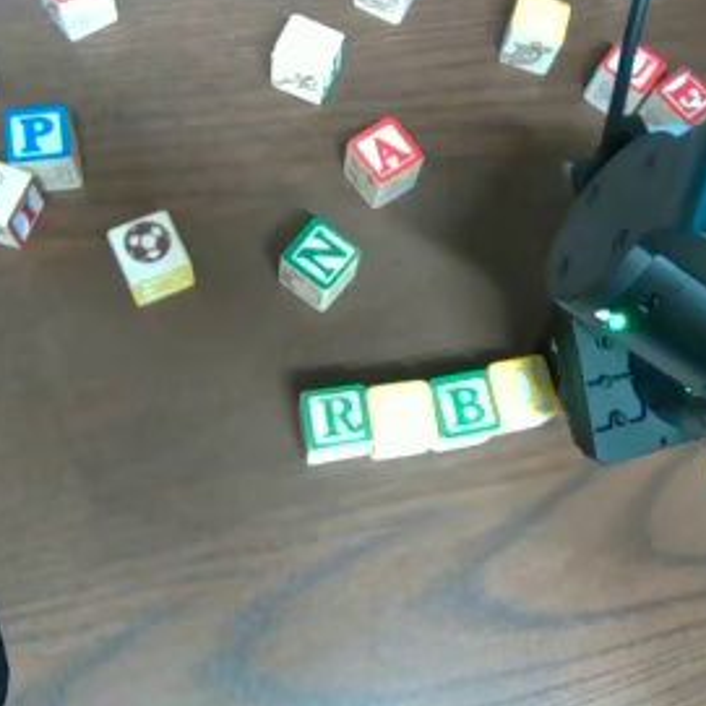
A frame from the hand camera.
Which way along the image's horizontal axis does the pale yellow-faced cube @ (537, 29) need to go to meet the plain block @ (149, 248)? Reply with left or right.
Left
For a robot that picked up the pale yellow cube @ (524, 397), which way would it carry it to reach the plain block @ (149, 248), left or right in the frame?
Left
Is the 0.58 in finger gap too small to fit the plain block @ (149, 248)? Answer yes or no.
Yes
To put the pale yellow-faced cube @ (537, 29) at the pale yellow cube @ (524, 397), which way in the frame must it move? Answer with up or down.
Down
With the pale yellow-faced cube @ (537, 29) as the fixed target, is the plain block @ (149, 248) moved down or up in the image?
Up
